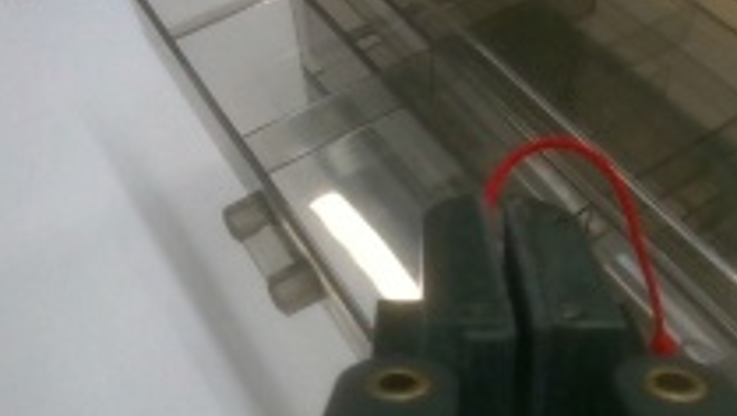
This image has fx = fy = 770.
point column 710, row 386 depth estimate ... 7 cm
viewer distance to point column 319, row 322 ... 28 cm
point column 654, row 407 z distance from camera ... 6 cm
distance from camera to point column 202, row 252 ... 30 cm
